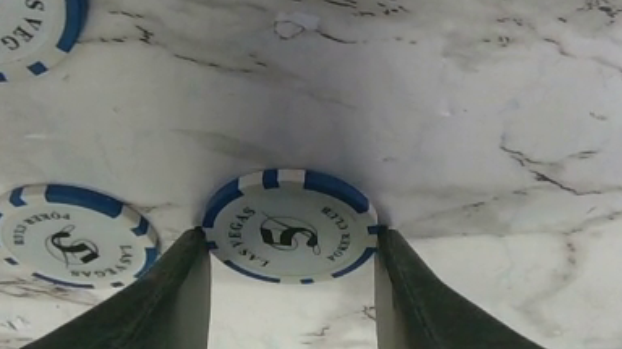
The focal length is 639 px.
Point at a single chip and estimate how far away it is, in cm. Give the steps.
Position in the image: (289, 222)
Edges: (203, 226), (378, 226)
Span in the image = 378 - 203 = 175 px
Real span ≈ 4.0 cm
Distance = focal length * real span / span in the image = 639 * 4.0 / 175 = 14.6 cm
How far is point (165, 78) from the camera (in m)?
0.115
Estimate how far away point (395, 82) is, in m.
0.116
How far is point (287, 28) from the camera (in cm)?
10.7
